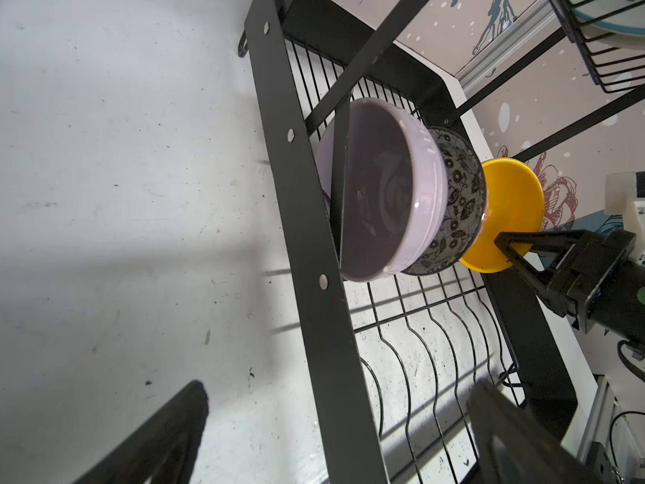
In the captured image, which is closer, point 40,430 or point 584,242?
point 40,430

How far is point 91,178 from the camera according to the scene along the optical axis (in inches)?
6.45

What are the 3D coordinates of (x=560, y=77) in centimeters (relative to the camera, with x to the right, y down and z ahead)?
(52.1, -33.6, 55.8)

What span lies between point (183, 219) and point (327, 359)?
125 mm

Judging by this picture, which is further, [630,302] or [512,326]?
[512,326]

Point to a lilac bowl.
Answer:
(391,197)

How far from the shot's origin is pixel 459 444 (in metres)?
0.243

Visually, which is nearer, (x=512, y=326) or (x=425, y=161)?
(x=425, y=161)

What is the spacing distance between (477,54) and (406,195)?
75.1 cm

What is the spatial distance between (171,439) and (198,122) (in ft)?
0.659

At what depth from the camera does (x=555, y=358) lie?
28.6 cm

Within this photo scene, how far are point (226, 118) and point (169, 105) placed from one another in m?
0.042

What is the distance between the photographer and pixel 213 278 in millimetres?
182

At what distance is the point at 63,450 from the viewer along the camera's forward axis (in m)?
0.125

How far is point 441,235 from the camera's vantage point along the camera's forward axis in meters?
0.207

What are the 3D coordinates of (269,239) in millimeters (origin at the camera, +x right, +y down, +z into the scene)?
(-41, -2, 214)

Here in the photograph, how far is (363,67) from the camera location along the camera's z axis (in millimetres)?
138

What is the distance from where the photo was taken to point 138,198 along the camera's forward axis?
17.4 centimetres
